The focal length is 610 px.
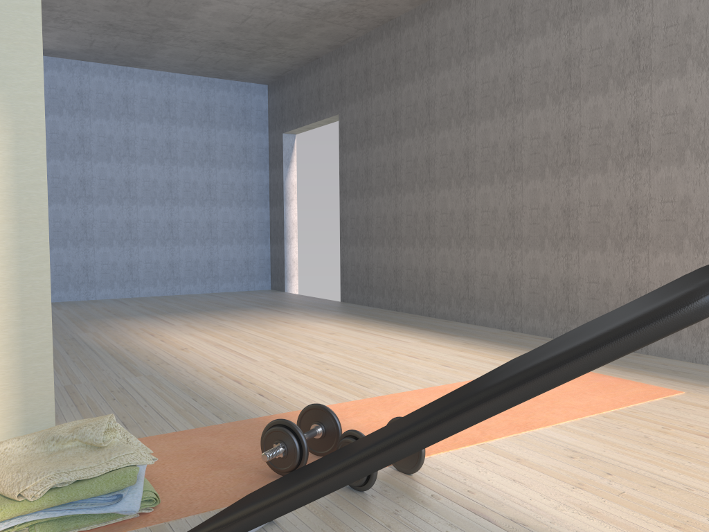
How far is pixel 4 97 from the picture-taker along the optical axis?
214 cm

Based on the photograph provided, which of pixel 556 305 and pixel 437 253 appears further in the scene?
pixel 437 253

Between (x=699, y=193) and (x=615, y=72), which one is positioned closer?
(x=699, y=193)

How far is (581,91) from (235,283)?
531cm

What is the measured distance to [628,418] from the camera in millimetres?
2439

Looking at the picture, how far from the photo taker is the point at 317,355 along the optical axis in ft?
12.4

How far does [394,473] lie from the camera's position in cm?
190

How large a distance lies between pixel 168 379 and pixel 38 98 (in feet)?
5.08

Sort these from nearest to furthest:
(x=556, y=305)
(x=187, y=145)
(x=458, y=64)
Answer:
(x=556, y=305) → (x=458, y=64) → (x=187, y=145)

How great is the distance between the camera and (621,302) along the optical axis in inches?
151

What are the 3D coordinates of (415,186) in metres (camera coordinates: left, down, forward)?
(-0.56, -0.72, 5.59)

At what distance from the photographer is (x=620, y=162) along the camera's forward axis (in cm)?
382

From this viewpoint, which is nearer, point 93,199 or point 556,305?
point 556,305

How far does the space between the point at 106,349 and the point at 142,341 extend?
1.10 feet

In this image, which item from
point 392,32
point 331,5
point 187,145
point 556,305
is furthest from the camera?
point 187,145

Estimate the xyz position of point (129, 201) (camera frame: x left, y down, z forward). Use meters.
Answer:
(2.72, -0.78, 7.40)

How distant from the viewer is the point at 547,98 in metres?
4.28

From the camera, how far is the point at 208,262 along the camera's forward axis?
7.94 metres

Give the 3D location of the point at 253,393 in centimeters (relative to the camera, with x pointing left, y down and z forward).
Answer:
(47, 60, 287)

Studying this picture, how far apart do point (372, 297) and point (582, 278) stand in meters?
2.57

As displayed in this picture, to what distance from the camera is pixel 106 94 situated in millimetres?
7225

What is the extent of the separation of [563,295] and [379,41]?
3.22 m

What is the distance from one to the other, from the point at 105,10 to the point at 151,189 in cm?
245
